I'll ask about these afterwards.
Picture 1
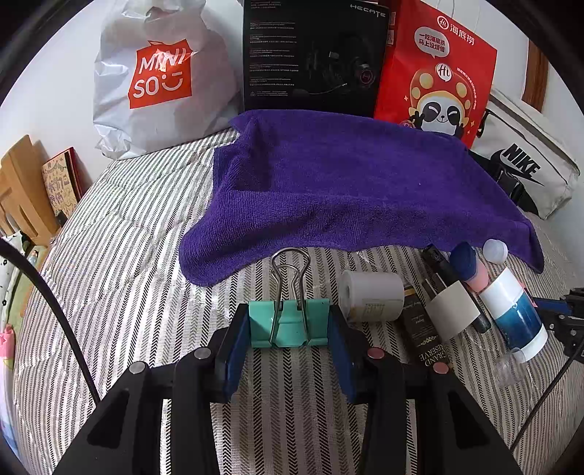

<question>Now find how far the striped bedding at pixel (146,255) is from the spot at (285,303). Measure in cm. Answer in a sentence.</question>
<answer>The segment joining the spot at (285,303) and the striped bedding at pixel (146,255) has a length of 11.8 cm.</answer>
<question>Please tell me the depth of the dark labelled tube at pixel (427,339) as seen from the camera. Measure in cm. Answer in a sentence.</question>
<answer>Seen from the camera, the dark labelled tube at pixel (427,339) lies at a depth of 10.6 cm.</answer>
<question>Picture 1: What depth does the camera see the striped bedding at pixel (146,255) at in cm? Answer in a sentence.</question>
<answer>The striped bedding at pixel (146,255) is at a depth of 15.0 cm.</answer>
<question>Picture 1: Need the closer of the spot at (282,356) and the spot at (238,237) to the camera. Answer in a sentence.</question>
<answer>Of the spot at (282,356) and the spot at (238,237), the camera is closer to the spot at (282,356).</answer>
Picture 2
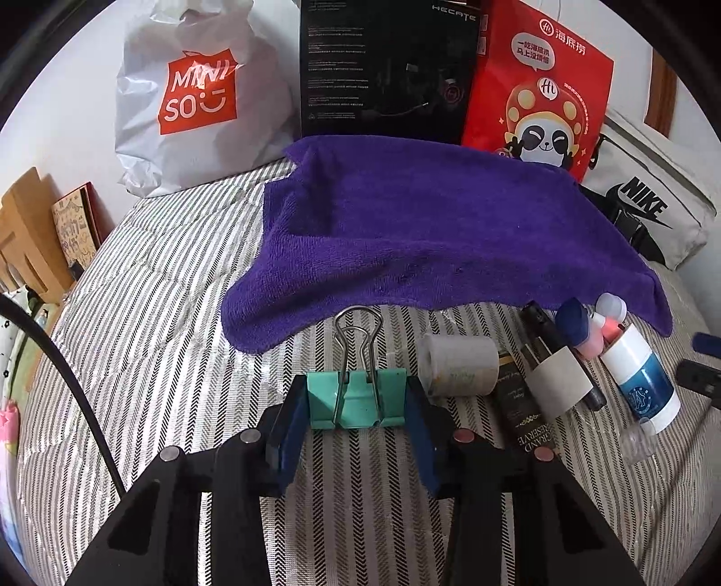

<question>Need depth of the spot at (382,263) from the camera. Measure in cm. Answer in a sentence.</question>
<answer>From the viewpoint of this photo, the spot at (382,263) is 13.5 cm away.</answer>
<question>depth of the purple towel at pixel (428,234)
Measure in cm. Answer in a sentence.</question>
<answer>From where the picture was taken, the purple towel at pixel (428,234) is about 19.6 cm away.</answer>
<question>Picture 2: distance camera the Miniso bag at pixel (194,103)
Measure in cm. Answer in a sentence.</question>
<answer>The Miniso bag at pixel (194,103) appears at a camera distance of 17.1 cm.</answer>
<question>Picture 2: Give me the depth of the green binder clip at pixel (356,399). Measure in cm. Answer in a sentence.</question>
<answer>The green binder clip at pixel (356,399) has a depth from the camera of 10.9 cm.</answer>
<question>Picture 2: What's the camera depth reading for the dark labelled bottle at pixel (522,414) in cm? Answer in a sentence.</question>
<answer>The z-distance from the camera to the dark labelled bottle at pixel (522,414) is 10.7 cm.</answer>
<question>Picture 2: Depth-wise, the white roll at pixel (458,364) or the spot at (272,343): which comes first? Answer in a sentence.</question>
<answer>Of the white roll at pixel (458,364) and the spot at (272,343), nearest the camera position is the white roll at pixel (458,364).</answer>
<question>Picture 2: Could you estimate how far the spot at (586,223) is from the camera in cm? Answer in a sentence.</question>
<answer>The spot at (586,223) is at a depth of 23.2 cm.</answer>
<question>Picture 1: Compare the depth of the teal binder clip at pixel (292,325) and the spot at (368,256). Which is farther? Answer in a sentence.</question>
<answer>Checking the teal binder clip at pixel (292,325) against the spot at (368,256), the farther from the camera turns out to be the spot at (368,256).</answer>
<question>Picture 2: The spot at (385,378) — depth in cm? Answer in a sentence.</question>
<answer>The estimated depth of the spot at (385,378) from the camera is 10.9 cm.</answer>
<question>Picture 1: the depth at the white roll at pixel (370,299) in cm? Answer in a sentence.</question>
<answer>From the lens, the white roll at pixel (370,299) is about 10.6 cm away.</answer>
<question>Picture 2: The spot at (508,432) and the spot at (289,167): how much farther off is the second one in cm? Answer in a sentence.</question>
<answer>Along the optical axis, the spot at (289,167) is offset behind the spot at (508,432) by 17.8 cm.</answer>
